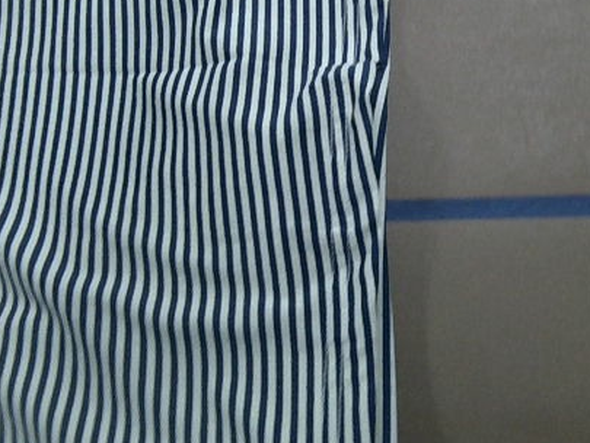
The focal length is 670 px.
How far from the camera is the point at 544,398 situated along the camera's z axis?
0.842 feet

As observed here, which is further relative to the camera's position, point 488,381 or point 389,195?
point 389,195

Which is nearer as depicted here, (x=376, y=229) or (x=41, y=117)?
(x=376, y=229)

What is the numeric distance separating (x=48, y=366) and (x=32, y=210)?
0.073m

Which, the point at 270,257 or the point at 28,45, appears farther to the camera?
the point at 28,45

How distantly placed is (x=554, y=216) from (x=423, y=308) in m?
0.067

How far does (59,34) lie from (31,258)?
0.387ft

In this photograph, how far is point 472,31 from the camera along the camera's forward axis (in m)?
0.310

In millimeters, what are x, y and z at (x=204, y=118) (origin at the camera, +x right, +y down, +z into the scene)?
(-41, -47, 309)

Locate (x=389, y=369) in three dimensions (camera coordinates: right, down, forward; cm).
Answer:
(3.8, 5.9, 26.7)

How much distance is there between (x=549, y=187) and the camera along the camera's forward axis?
281mm

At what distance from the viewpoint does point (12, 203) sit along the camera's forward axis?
31.8cm

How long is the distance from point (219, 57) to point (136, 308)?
0.401 ft

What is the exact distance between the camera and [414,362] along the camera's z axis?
0.884 ft

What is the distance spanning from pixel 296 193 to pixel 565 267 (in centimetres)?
11.5

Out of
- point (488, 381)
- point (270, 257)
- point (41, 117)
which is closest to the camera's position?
point (488, 381)

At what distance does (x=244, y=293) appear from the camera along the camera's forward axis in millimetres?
285

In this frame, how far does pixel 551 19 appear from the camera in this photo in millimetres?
305

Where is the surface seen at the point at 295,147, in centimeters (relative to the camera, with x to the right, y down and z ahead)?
(0.0, -3.2, 29.5)

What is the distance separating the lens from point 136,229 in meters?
0.303

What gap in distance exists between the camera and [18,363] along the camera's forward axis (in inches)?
11.47

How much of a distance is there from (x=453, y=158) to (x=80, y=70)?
18.7 centimetres

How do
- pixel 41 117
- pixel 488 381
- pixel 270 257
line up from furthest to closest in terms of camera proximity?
pixel 41 117
pixel 270 257
pixel 488 381
